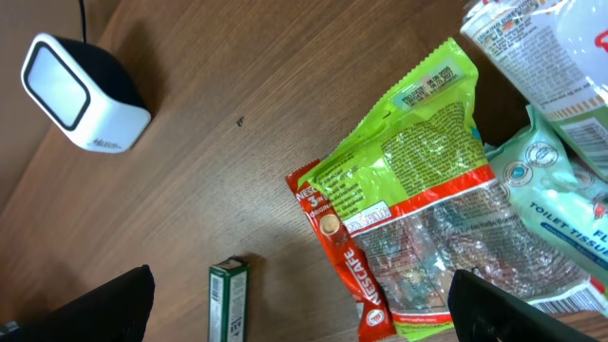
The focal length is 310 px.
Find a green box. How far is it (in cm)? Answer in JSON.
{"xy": [229, 274], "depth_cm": 29.5}
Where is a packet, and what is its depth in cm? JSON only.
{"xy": [406, 180], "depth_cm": 19.2}
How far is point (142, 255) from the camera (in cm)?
41.7
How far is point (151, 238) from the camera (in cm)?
40.4
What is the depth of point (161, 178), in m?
0.38
